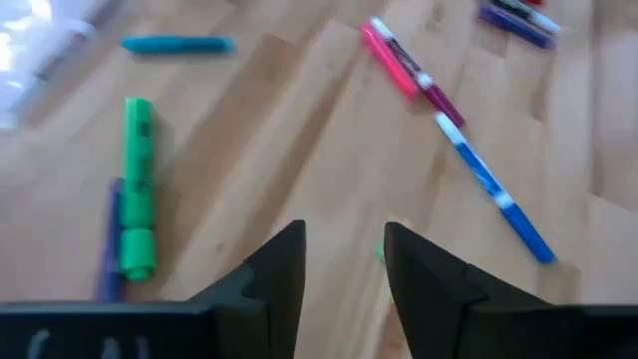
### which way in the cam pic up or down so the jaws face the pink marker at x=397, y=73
up

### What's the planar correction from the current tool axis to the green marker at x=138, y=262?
left 114 mm; down 49 mm

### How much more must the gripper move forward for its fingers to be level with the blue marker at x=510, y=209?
~119 mm

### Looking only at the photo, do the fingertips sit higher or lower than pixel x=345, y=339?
higher

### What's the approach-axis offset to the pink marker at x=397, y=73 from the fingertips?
~204 mm

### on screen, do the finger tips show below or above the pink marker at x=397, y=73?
below

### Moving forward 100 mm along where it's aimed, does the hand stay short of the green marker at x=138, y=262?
no

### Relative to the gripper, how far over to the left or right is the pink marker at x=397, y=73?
right 56 mm

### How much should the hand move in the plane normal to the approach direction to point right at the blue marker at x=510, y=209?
right 128 mm; down 43 mm

